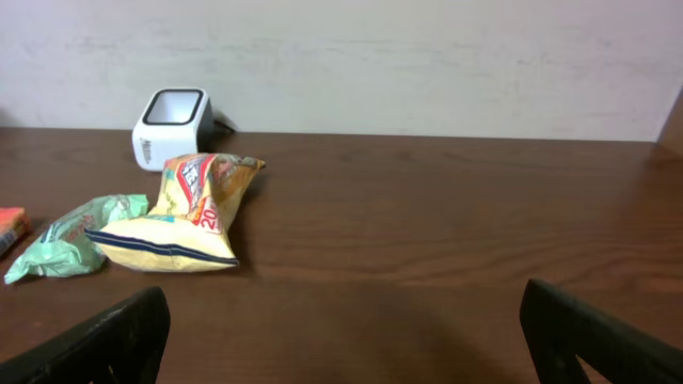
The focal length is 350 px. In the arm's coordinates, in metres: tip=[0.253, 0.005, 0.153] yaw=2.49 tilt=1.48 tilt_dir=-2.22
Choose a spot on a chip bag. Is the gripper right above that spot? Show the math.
Chip bag: at (172, 240)
Spot straight below the gripper: below the picture
Error right in the picture: about -0.141 m
Error up in the picture: about 0.163 m
Picture right, in the arm's axes = (cos(yaw), sin(yaw)) = (cos(2.49), sin(2.49)) = (-0.795, 0.606)
Picture up, in the arm's axes = (-sin(yaw), cos(yaw)) = (-0.606, -0.795)
Move = error right * picture right + error up * picture up = -0.141 * (-0.795, 0.606) + 0.163 * (-0.606, -0.795) = (0.013, -0.215) m
Target = tip + move = (0.253, 0.005) + (0.013, -0.215) = (0.266, -0.210) m
Length of the move = sqrt(0.013^2 + (-0.215)^2) = 0.215 m
Lined up (within 0.02 m)? 0.215 >= 0.02, so no
